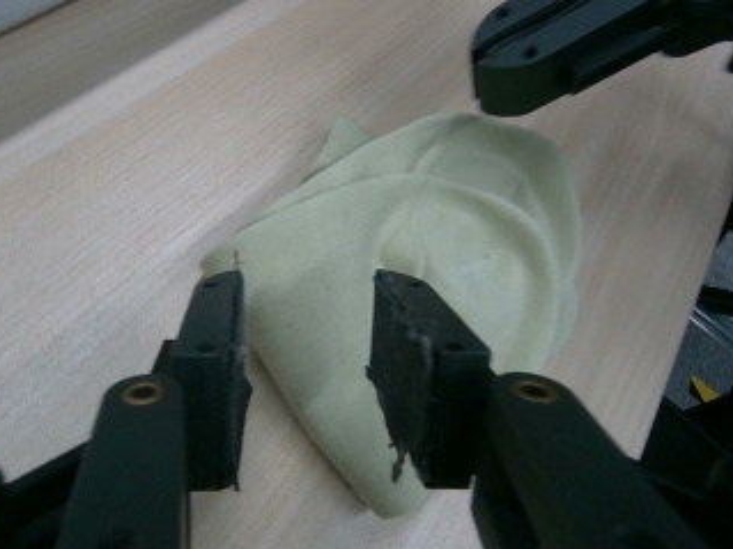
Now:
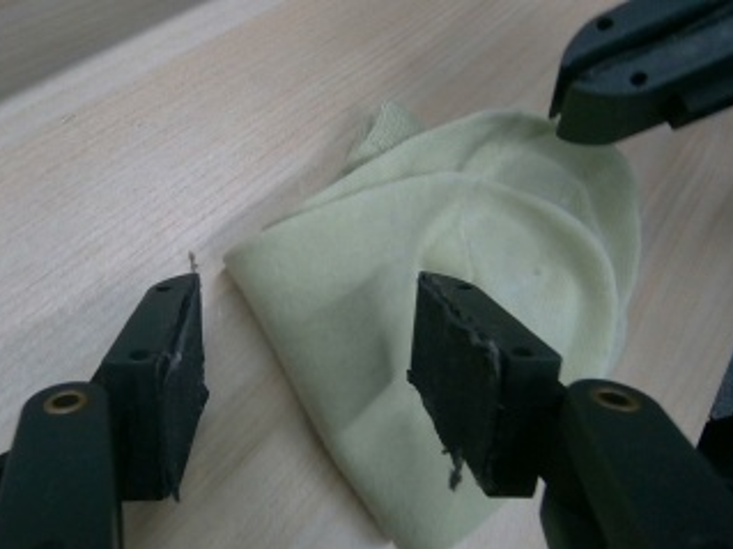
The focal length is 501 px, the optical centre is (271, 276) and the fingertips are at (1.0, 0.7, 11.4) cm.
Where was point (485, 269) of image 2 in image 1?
[437, 257]
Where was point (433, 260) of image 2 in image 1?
[388, 252]
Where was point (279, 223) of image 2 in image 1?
[245, 229]
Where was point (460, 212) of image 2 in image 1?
[411, 208]
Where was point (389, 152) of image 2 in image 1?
[343, 159]
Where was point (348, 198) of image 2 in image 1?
[305, 202]
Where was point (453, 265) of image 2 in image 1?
[407, 255]
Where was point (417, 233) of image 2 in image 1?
[372, 229]
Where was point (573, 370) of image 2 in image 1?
[522, 346]
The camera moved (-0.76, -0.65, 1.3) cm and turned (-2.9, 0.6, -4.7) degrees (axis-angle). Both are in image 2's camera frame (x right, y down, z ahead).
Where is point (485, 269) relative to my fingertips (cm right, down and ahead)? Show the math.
Same point in image 1: (437, 257)
Lens distortion: small
With the camera's turn undone = (437, 257) rotated by (2.9, -0.6, 4.7) degrees = (434, 245)
Shift in x = 434 - 485 = -51 px
Pixels from centre = 434 - 271 = 163 px
Depth = (focal length × move right - pixels from centre × move ahead) / shift = (501 × (-0.76) - 163 × 1.3) / (-51) = (-380.76 - 211.9) / (-51) = -592.66 / (-51) = 11.6 cm
Right of the camera = (x - centre x) × depth / focal length = (485 - 271) × 11.6 / 501 = 5.0 cm
Down from the camera = (y - centre y) × depth / focal length = (269 - 276) × 11.6 / 501 = -0.2 cm
From the fingertips = (right, down, depth) - fingertips = (5.0, -0.2, 11.6) - (1.0, 0.7, 11.4) = (4.0, -0.9, 0.2) cm
If I closed now, would that point be between the fingertips? maybe
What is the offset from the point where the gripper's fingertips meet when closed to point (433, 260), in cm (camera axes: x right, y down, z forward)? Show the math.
Same point in image 1: (388, 252)
Lens distortion: small
With the camera's turn undone = (388, 252) rotated by (2.9, -0.6, 4.7) degrees = (385, 236)
Shift in x = 385 - 433 = -48 px
Pixels from centre = 385 - 271 = 114 px
Depth = (focal length × move right - pixels from centre × move ahead) / shift = (501 × (-0.76) - 114 × 1.3) / (-48) = (-380.76 - 148.2) / (-48) = -528.96 / (-48) = 11.0 cm
Right of the camera = (x - centre x) × depth / focal length = (433 - 271) × 11.0 / 501 = 3.6 cm
Down from the camera = (y - centre y) × depth / focal length = (260 - 276) × 11.0 / 501 = -0.4 cm
From the fingertips = (right, down, depth) - fingertips = (3.6, -0.4, 11.0) - (1.0, 0.7, 11.4) = (2.6, -1.1, -0.4) cm
If I closed now, would that point be between the fingertips? maybe
